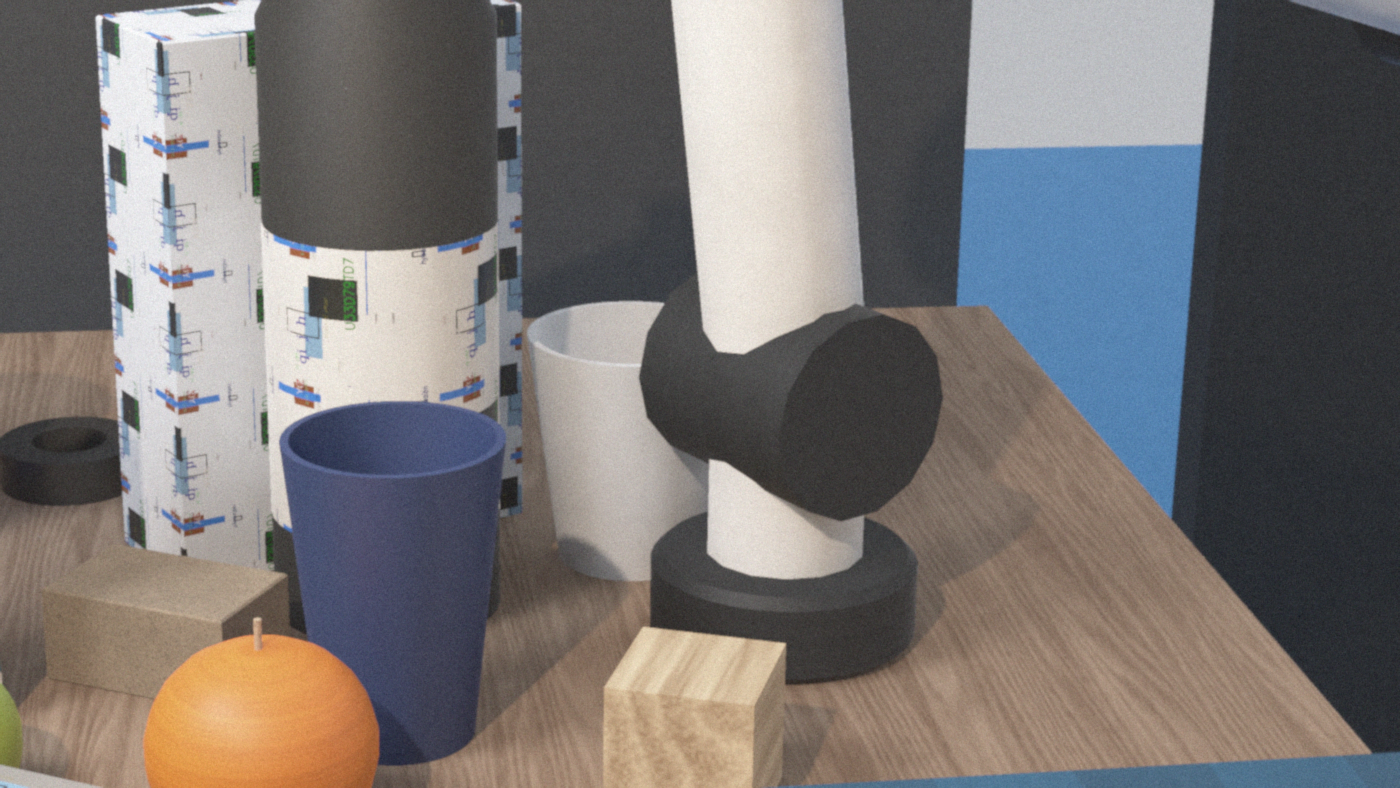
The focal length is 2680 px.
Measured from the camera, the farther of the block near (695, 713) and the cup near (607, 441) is the cup.
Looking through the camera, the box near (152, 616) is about 95.1 cm away.
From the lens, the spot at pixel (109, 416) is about 124.6 cm away.
